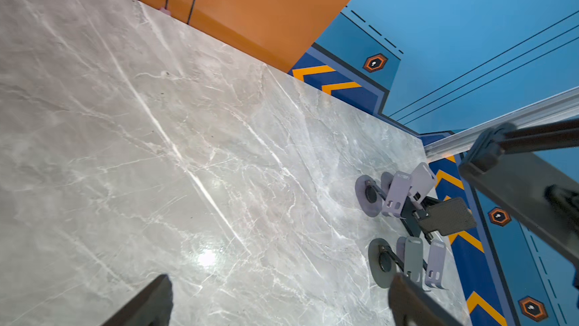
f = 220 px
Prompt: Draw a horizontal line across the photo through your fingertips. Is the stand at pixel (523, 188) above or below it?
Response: Above

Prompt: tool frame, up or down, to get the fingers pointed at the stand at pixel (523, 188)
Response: Down

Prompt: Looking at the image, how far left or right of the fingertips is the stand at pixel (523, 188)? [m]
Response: Right 0.209 metres

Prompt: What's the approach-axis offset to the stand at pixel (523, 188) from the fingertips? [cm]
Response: 10.0 centimetres

